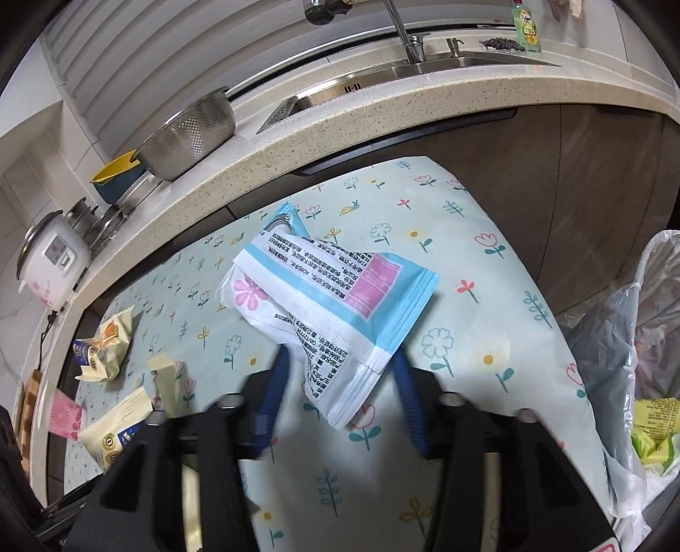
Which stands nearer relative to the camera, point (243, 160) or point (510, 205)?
point (243, 160)

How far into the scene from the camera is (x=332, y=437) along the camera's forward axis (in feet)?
0.361

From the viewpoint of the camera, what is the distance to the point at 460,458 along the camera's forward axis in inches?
2.06

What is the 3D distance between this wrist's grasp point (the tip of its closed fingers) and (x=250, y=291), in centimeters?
6.2

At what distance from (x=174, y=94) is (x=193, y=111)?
47.4cm

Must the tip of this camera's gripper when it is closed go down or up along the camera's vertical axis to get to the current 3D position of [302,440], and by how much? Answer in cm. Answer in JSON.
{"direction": "down", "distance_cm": 4.1}

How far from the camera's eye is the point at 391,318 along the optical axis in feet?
0.375

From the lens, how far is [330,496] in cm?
9.1

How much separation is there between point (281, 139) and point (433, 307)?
0.759 feet

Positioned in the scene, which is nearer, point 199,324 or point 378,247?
point 378,247

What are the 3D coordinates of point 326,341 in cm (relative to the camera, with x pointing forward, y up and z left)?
(10.6, -2.3, 0.6)

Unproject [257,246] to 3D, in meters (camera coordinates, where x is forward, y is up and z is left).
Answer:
(0.131, 0.020, 0.043)

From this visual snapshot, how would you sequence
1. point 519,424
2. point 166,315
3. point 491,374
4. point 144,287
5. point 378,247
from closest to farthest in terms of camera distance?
point 519,424 < point 491,374 < point 378,247 < point 166,315 < point 144,287

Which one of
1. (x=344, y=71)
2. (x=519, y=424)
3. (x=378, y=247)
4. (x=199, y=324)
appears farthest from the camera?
(x=344, y=71)

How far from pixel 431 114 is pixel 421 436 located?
29.2cm

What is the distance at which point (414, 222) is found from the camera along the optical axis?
0.180 m

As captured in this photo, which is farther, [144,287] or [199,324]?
[144,287]

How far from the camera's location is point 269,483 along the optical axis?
0.103 metres

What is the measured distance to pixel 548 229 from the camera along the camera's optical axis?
380mm

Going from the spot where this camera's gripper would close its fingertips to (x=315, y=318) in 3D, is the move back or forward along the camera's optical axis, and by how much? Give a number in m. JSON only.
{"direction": "back", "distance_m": 0.021}

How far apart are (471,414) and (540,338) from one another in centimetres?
6.3

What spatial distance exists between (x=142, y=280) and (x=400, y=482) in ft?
1.544

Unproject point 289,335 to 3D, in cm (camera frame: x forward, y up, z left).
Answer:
(13.4, -2.6, 2.7)

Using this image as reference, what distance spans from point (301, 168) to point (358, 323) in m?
0.230

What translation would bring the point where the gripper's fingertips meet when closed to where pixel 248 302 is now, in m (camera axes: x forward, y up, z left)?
(0.010, 0.027, 0.052)

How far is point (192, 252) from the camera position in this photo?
0.317 metres

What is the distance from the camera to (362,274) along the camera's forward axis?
0.115 m
